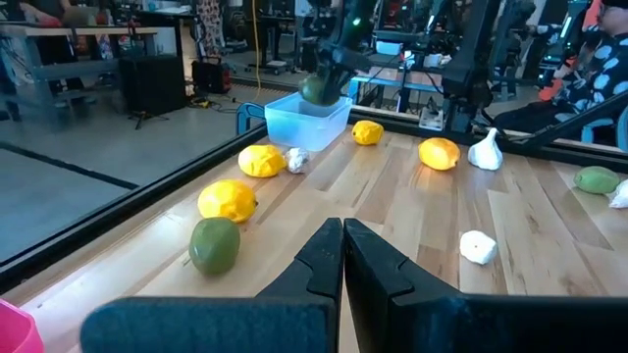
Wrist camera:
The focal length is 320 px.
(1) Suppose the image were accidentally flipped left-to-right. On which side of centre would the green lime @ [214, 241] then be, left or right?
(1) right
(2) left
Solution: (1) right
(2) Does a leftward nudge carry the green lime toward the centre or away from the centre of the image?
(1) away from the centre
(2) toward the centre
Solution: (1) away from the centre
